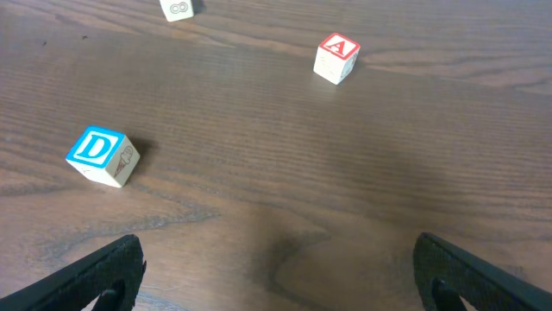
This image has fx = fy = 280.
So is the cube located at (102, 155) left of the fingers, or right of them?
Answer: Left.
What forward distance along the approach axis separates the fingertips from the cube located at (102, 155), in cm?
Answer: 9.9 cm.
